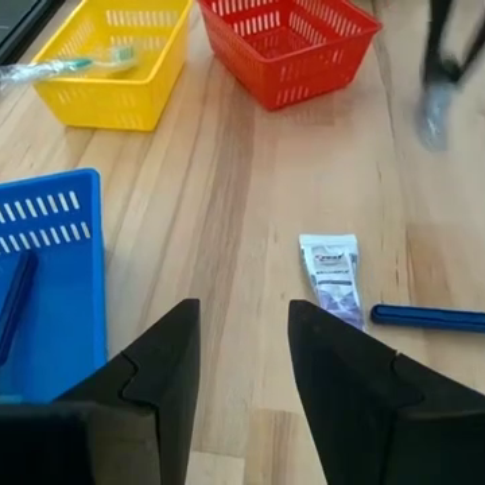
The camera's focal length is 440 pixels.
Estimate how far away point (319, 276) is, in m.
0.26
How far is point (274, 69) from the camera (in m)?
0.35
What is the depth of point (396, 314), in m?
0.25
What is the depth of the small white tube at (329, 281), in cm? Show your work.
Physical span ≈ 2.8 cm
Edges: (309, 283), (356, 280)
Apparent span = √((356 - 309)² + (283 - 280)²) = 47 px
Distance from the camera = focal length × physical span / apparent span = 440 × 2.8 / 47 = 26.2 cm
